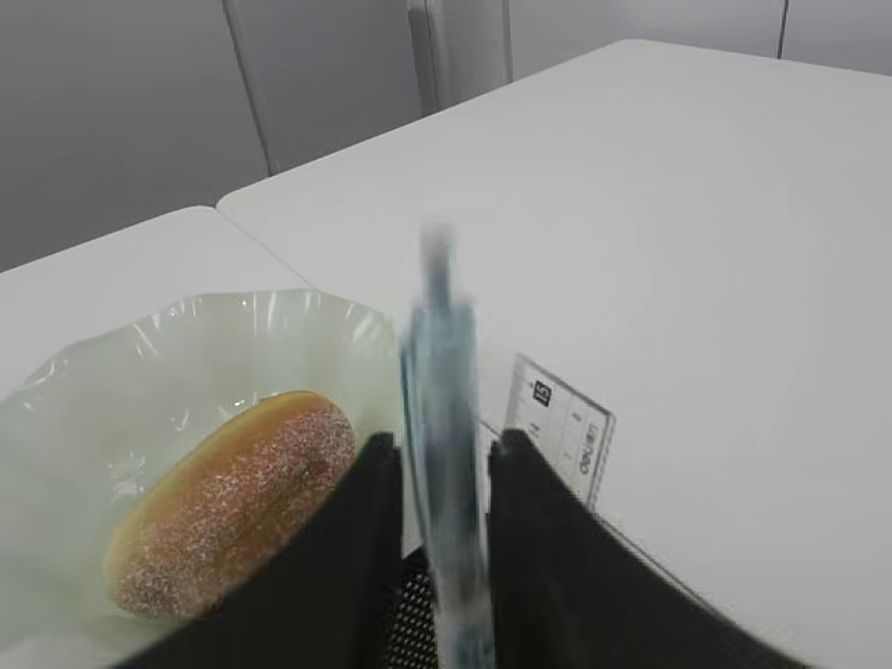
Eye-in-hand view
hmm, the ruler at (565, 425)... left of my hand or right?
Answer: right
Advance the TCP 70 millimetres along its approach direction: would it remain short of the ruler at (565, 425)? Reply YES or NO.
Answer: NO
